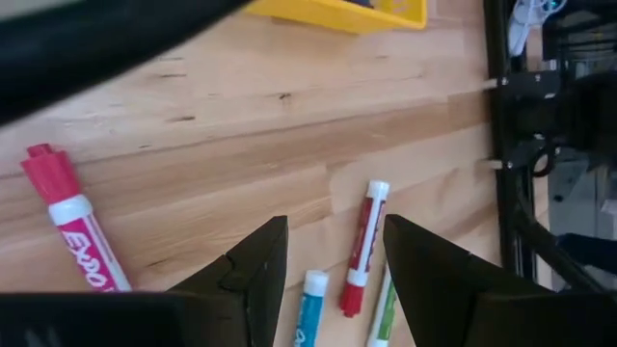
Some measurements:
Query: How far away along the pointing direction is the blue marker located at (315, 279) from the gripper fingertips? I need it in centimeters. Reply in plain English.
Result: Around 10.7 cm to go.
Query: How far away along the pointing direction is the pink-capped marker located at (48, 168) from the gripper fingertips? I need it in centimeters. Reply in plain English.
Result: Around 4.7 cm to go.
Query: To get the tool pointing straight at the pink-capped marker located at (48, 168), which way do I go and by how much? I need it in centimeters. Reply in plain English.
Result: 13.9 cm to the left and 0.7 cm up, roughly.
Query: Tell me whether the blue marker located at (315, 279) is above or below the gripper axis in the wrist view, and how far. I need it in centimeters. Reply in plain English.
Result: About 10.4 cm down.
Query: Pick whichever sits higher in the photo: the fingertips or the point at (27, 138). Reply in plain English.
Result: In the photo, the point at (27, 138) appears higher than the fingertips.
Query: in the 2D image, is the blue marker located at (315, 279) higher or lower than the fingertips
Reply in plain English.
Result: The blue marker located at (315, 279) is lower in the 2D image.
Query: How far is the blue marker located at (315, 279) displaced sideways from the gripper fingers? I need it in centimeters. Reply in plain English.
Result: Close to 0.6 cm to the left.
